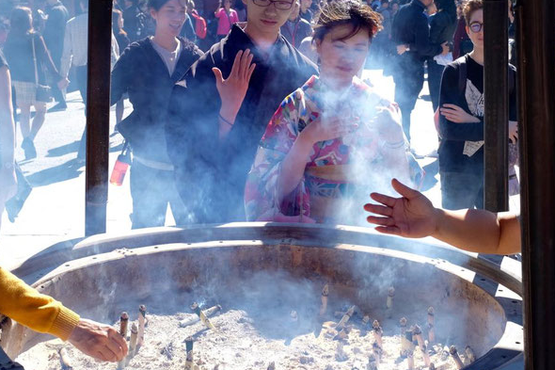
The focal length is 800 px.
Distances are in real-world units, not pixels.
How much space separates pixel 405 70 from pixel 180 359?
662 centimetres

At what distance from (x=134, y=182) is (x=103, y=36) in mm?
1715

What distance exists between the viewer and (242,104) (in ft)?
10.1

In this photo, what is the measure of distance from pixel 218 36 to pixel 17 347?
12003mm

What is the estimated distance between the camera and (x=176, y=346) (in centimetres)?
236

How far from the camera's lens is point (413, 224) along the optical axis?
5.67 ft

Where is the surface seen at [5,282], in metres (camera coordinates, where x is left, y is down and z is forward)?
(0.59, 0.21, 1.74)

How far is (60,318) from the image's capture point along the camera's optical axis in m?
1.73

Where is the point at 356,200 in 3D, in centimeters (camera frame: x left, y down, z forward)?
(-27, 5, 281)

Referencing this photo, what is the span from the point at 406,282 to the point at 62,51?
323 inches

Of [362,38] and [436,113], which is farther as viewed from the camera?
[436,113]

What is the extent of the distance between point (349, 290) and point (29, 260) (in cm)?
100

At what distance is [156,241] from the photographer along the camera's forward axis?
8.59ft

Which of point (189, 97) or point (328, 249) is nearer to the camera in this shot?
point (328, 249)

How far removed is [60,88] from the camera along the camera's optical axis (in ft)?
34.8

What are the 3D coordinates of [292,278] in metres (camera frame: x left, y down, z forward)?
(-0.05, 0.30, 2.63)

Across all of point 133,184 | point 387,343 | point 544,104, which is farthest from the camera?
point 133,184

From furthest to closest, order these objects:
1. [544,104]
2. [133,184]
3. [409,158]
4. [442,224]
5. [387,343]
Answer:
[133,184]
[409,158]
[387,343]
[442,224]
[544,104]

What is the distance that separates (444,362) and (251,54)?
1.39m

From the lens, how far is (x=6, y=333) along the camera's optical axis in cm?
194

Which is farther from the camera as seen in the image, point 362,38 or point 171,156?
point 171,156

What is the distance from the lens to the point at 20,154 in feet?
25.8

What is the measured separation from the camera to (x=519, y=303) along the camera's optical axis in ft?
6.64
